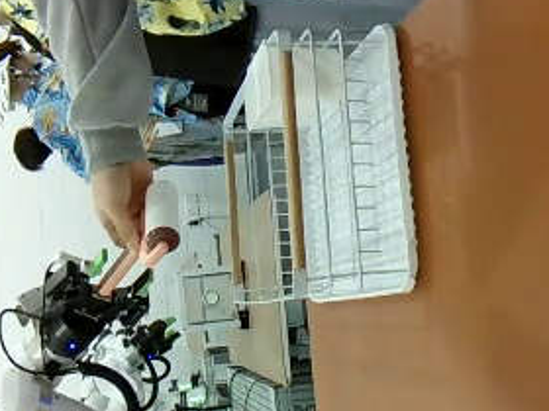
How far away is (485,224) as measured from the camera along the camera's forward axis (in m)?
0.658

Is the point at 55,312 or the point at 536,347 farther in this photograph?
the point at 55,312

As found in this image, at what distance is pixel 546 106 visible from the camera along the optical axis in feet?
1.811

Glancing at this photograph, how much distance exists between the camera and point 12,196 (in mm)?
3849

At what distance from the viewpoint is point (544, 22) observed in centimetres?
54.5

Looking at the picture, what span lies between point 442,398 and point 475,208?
0.753 feet

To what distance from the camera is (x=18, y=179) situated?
12.711 feet

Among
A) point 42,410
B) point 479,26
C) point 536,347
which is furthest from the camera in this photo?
point 42,410

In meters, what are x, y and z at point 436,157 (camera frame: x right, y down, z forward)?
(0.177, -0.055, 0.769)

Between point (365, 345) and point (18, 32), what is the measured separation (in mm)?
1311

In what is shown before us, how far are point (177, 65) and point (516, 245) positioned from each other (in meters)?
1.518

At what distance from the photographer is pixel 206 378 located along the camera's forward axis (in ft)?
10.828

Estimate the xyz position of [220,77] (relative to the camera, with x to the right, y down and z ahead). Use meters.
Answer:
(-0.160, -0.376, 2.052)

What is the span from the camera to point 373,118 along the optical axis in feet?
3.002

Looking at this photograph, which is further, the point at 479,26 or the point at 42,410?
the point at 42,410

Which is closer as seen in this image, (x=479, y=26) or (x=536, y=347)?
(x=536, y=347)

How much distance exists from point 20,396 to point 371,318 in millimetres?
516

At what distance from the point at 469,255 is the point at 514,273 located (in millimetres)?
91

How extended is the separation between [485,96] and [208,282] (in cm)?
264.2

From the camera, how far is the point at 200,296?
3.311 m

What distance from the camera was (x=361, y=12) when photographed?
207.5 centimetres

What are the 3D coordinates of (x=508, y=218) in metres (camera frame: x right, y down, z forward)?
(0.210, 0.009, 0.615)

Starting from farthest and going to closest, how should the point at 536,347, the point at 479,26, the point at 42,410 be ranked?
the point at 42,410, the point at 479,26, the point at 536,347
